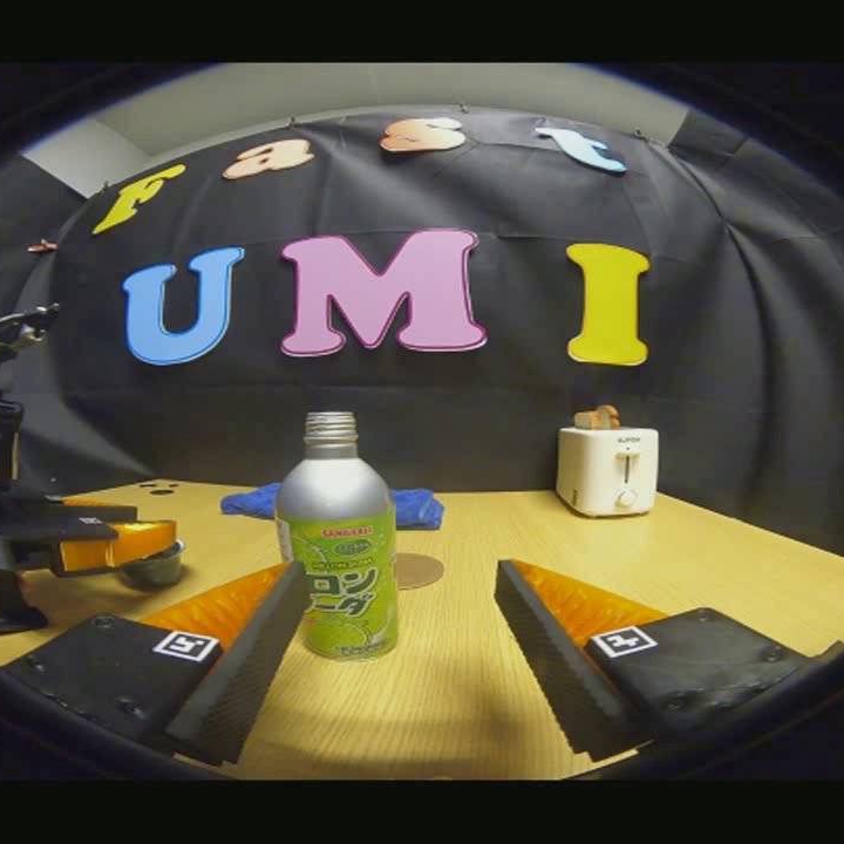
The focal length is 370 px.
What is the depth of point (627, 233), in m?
0.552
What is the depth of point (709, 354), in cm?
56.2
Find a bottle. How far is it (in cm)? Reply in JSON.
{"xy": [335, 514], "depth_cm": 17.4}
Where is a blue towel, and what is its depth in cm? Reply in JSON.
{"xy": [420, 508], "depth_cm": 53.9}
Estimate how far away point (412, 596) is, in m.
0.304
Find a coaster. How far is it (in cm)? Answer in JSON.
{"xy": [420, 570], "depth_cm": 35.8}
